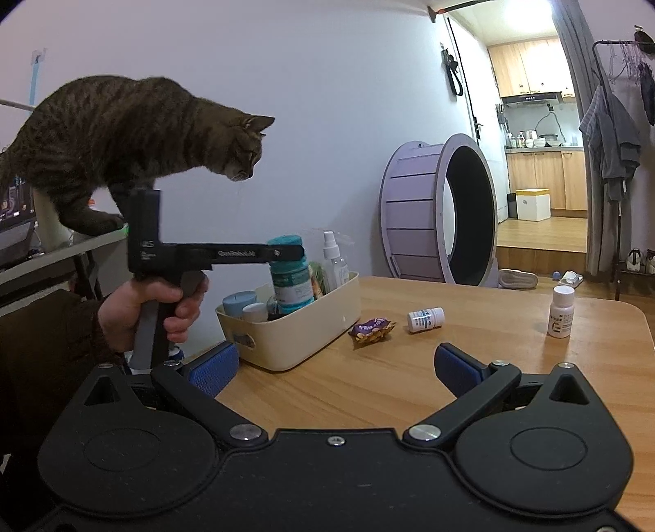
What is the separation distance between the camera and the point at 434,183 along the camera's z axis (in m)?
1.118

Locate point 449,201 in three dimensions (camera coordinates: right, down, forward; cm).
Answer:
(71.4, -43.5, 179.9)

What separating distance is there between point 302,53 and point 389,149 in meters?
0.675

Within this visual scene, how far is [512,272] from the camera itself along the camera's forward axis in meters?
1.674

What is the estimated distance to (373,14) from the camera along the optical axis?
132.0cm

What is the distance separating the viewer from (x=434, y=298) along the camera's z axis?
498 millimetres

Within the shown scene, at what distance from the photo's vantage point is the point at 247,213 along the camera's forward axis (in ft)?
3.340

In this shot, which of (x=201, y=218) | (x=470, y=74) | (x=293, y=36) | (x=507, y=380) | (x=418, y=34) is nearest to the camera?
(x=507, y=380)

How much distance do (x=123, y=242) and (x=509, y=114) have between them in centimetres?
404.9

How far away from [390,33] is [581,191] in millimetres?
2574

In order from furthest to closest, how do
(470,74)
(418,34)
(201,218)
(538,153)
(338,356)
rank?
(538,153) > (470,74) > (418,34) > (201,218) > (338,356)

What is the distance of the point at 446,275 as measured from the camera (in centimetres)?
119.1

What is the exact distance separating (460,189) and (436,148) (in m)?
0.591

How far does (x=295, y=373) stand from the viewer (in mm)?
353

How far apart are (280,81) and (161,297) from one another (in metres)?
1.084

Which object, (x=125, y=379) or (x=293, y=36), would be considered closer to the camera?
(x=125, y=379)

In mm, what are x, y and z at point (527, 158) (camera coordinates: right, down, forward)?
(2184, -1290, 2820)

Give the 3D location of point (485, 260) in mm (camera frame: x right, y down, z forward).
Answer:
(875, -65, 1640)

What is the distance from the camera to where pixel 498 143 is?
276.9 centimetres

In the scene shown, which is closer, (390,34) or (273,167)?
(273,167)

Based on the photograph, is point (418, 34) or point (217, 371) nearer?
point (217, 371)

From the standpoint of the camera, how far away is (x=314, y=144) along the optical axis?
1170 millimetres
